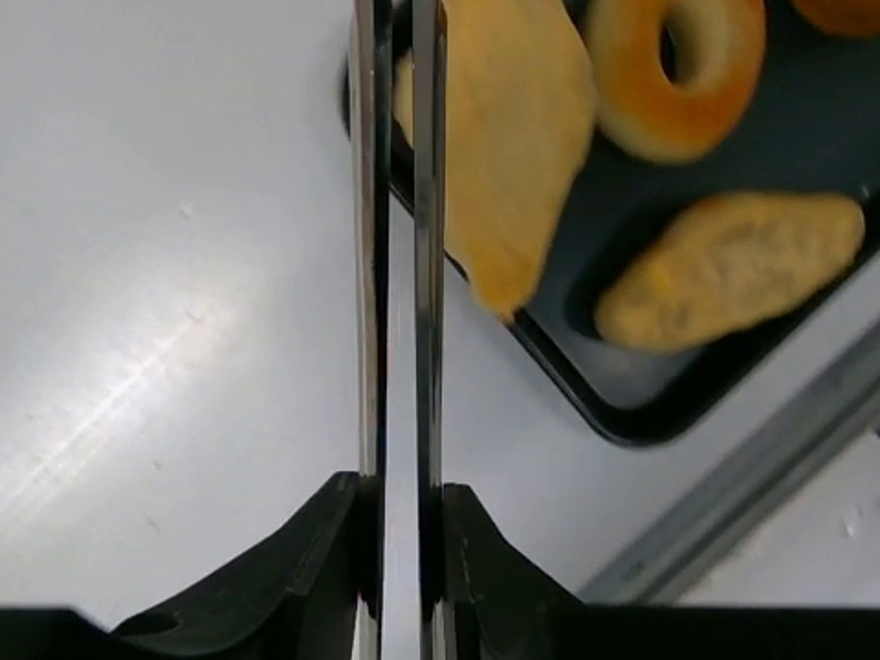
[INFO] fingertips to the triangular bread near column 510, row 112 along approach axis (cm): 19.4
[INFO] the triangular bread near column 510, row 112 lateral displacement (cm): right: 3.7
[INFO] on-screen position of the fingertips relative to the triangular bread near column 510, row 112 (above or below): below
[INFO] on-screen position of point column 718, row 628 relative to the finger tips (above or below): below
